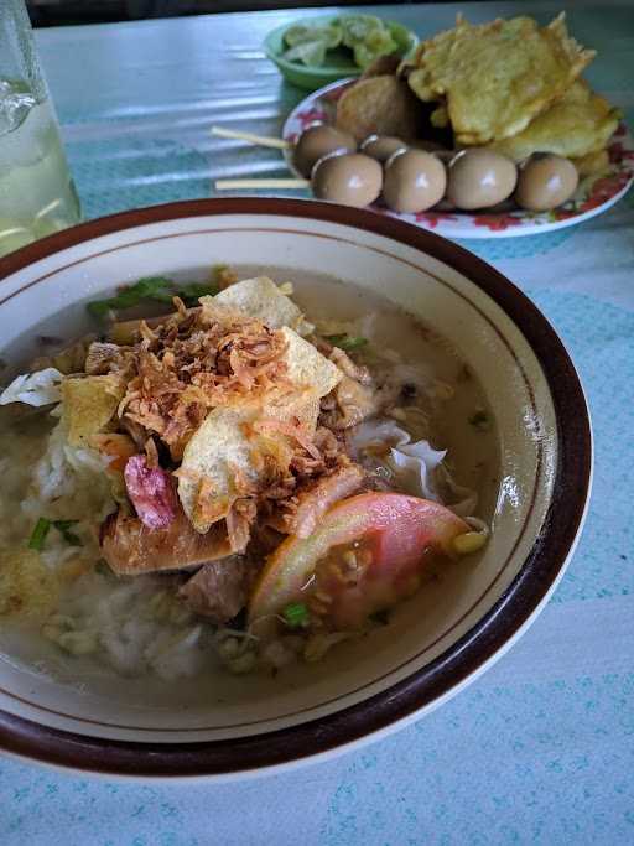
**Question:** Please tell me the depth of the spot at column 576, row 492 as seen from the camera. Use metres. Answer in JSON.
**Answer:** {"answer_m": 0.316}

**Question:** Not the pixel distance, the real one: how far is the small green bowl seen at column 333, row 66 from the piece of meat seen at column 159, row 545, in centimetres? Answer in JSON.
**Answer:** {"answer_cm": 34.5}

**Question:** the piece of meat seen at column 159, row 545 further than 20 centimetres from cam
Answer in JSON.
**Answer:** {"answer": true}

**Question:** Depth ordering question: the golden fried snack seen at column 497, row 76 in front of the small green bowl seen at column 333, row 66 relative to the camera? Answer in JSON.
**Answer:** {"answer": true}

